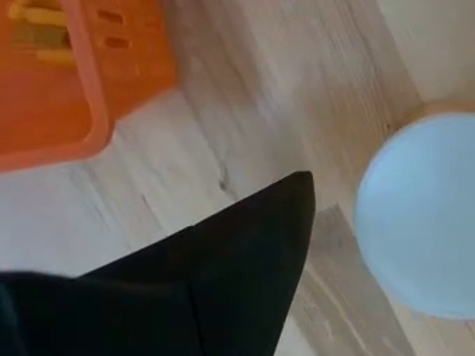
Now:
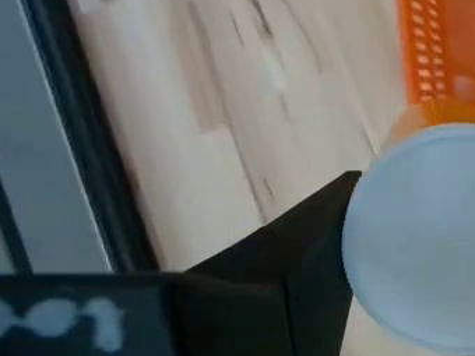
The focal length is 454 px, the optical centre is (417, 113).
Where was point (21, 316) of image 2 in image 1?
on the gripper
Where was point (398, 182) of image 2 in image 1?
moved
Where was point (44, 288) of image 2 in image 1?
on the gripper
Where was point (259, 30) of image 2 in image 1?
out of view
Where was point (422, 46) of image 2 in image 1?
out of view
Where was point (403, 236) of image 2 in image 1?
out of view
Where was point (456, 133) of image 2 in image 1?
moved
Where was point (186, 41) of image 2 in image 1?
out of view
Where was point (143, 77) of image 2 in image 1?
out of view
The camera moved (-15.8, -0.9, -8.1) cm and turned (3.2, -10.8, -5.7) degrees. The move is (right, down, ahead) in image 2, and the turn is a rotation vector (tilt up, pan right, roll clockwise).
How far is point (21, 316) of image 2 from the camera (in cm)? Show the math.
Same point in image 1: it moves with the camera, so can't triangulate
Estimated depth ≈ 3.5 cm
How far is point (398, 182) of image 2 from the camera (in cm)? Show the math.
Same point in image 1: it moved, so can't triangulate
Estimated depth ≈ 8.6 cm
